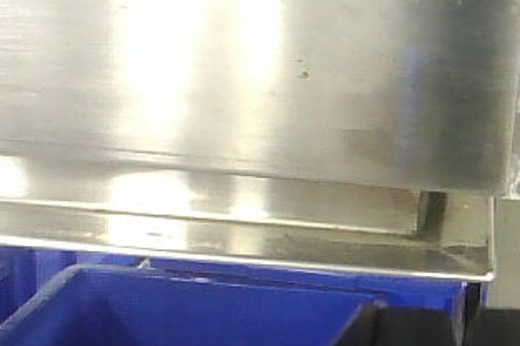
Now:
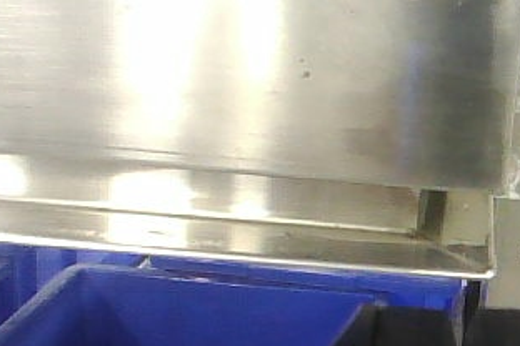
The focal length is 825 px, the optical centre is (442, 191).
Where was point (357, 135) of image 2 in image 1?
[356, 136]
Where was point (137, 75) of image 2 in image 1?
[135, 76]
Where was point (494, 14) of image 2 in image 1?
[494, 13]
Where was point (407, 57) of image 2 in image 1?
[407, 57]
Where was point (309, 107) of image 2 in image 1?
[308, 107]
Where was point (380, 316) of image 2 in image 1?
on the gripper
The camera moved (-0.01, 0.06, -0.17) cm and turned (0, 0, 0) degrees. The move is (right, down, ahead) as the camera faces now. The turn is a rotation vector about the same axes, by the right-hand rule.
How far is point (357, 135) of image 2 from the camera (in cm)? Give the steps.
Match in image 1: (356, 136)
Lens distortion: small
Corrected for the turn = (356, 136) rotated by (0, 0, 0) degrees = (356, 136)
Parallax in x = 356 - 357 = -1 px, too small to triangulate
Depth ~ 25.5 cm
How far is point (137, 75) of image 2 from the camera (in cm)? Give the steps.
Match in image 1: (135, 76)
Lens distortion: small
Corrected for the turn = (135, 76) rotated by (0, 0, 0) degrees = (135, 76)
Parallax in x = 135 - 137 = -2 px, too small to triangulate
Depth ~ 24.8 cm
